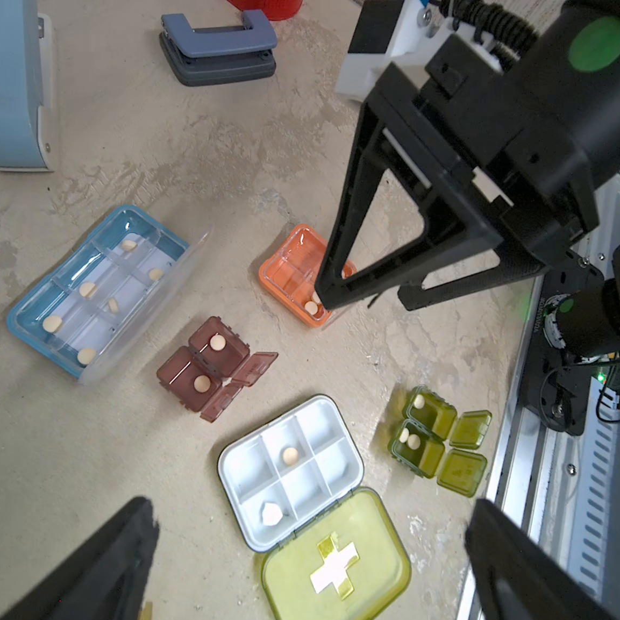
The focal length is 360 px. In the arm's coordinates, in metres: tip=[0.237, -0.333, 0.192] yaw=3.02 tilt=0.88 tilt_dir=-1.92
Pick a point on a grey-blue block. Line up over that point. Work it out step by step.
Grey-blue block: pixel (219, 48)
Where the gripper would land: (250, 486)
Error right in the picture ~ -0.053 m
Error up in the picture ~ 0.345 m
Picture right, in the arm's axes = (cos(yaw), sin(yaw)) = (cos(3.02), sin(3.02)) = (-0.993, 0.121)
Picture up, in the arm's axes = (-sin(yaw), cos(yaw)) = (-0.121, -0.993)
Move = error right * picture right + error up * picture up = -0.053 * (-0.993, 0.121) + 0.345 * (-0.121, -0.993) = (0.011, -0.349) m
Goal = tip + move = (0.237, -0.333) + (0.011, -0.349) = (0.248, -0.682) m
Distance to move = sqrt(0.011**2 + (-0.349)**2) = 0.349 m
Already lined up (within 0.02 m)? 0.349 >= 0.02, so no
